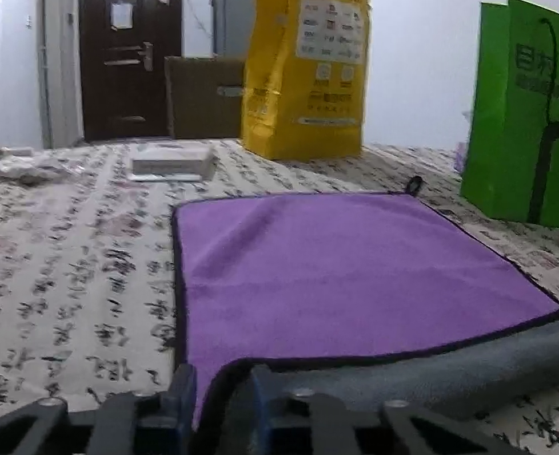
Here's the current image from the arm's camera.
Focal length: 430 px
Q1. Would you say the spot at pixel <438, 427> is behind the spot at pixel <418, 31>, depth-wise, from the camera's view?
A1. no

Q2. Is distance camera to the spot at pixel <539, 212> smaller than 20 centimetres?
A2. no

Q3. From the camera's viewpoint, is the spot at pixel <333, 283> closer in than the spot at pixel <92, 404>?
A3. no

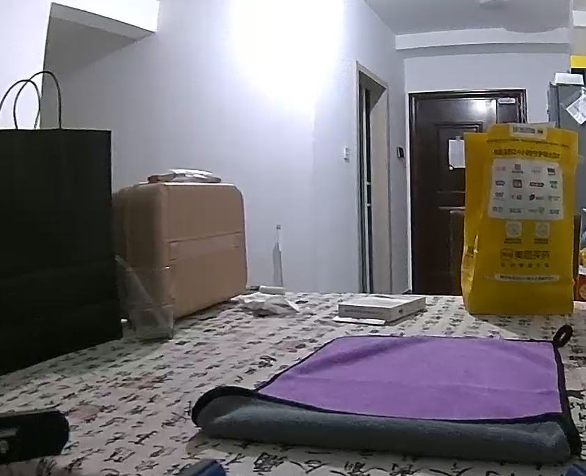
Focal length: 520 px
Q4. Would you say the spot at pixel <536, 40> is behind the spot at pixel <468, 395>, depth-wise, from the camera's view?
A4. yes

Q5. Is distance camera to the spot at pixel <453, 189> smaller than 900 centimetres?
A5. yes

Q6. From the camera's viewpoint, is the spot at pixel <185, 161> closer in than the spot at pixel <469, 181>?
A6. no

